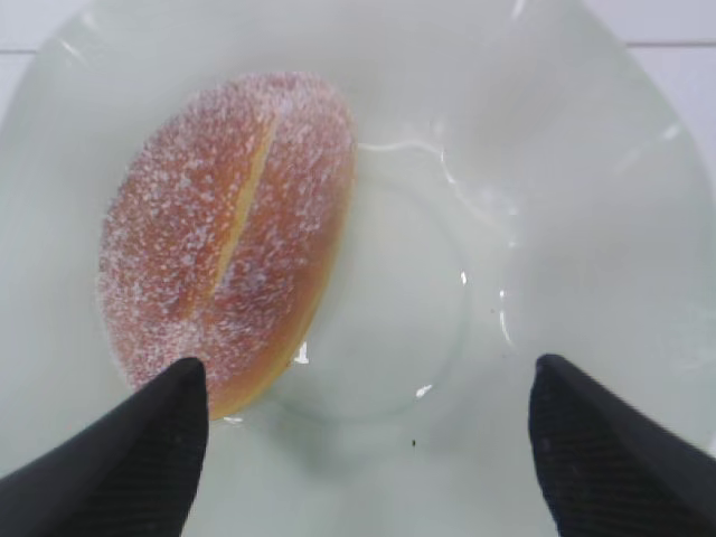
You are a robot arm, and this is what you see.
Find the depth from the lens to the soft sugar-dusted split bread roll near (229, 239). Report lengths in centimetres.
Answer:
15.1 centimetres
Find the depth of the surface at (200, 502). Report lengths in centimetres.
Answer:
20.3 centimetres
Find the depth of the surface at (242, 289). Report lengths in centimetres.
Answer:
15.0 centimetres
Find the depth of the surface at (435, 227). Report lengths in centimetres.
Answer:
21.4 centimetres
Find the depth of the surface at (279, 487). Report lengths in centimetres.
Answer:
20.3 centimetres
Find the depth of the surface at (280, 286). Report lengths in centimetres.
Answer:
15.0 centimetres
